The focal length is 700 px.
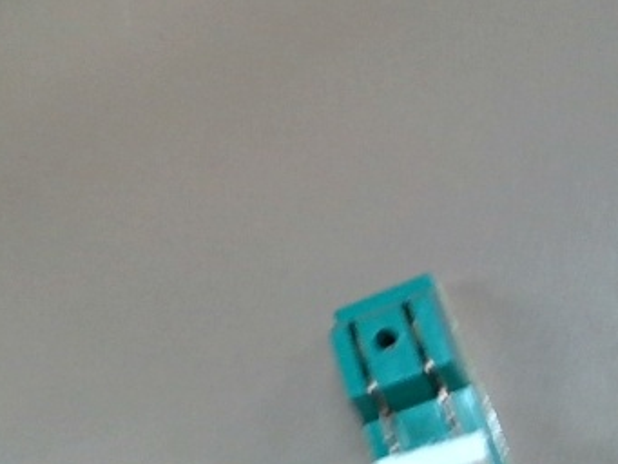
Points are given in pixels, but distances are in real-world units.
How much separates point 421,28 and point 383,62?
1.01 inches

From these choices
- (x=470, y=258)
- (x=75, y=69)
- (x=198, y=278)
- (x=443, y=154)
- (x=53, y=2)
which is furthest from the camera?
(x=53, y=2)

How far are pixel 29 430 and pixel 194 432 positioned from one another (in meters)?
0.099

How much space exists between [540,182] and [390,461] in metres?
0.140

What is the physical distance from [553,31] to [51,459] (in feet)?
1.045

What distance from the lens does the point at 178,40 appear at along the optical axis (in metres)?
0.425

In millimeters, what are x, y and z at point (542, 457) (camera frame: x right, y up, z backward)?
(88, -85, -263)

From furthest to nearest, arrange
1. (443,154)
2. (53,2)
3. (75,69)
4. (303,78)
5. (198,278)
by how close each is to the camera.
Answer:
(53,2)
(75,69)
(303,78)
(198,278)
(443,154)

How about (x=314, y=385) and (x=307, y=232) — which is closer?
(x=314, y=385)

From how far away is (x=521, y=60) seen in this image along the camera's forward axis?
1.095 feet

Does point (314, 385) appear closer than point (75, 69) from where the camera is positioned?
Yes

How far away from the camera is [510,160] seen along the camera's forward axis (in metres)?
0.316

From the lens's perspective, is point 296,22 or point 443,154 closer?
point 443,154

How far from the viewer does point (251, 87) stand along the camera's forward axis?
1.276ft

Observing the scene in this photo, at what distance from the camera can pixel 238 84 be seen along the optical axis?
393 mm

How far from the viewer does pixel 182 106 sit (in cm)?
40.3

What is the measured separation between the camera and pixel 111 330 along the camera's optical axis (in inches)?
14.13

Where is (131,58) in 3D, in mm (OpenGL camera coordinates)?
(-110, 106, -434)

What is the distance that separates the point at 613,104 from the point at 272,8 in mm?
195

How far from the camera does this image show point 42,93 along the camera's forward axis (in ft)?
1.486

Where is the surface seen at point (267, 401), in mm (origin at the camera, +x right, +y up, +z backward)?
(-19, -76, -312)

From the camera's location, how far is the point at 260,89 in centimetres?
38.6

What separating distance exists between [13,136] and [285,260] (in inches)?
8.76
